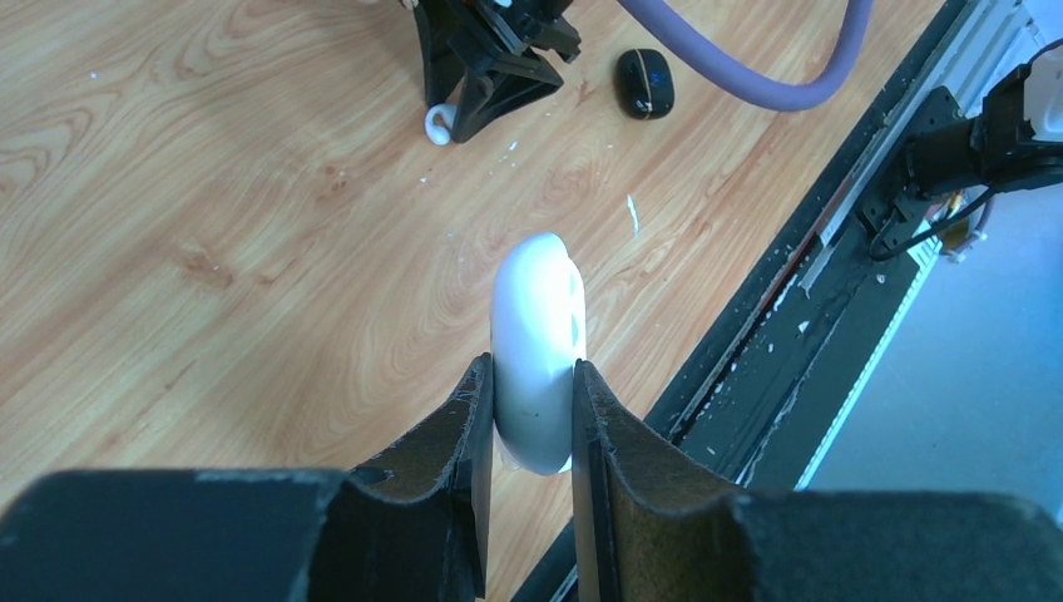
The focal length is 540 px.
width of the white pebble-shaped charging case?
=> 2.4 centimetres
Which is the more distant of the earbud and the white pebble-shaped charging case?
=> the earbud
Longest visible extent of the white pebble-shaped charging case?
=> 6.3 centimetres
